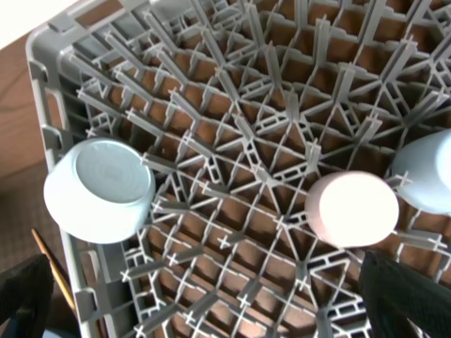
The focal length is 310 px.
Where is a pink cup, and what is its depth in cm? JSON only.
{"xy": [352, 207], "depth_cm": 23.6}
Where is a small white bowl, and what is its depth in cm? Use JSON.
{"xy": [100, 184], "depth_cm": 29.4}
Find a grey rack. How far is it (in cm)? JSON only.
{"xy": [264, 94], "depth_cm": 37.2}
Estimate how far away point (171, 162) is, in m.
0.372
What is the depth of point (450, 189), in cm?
21.9
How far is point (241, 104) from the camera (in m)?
0.376
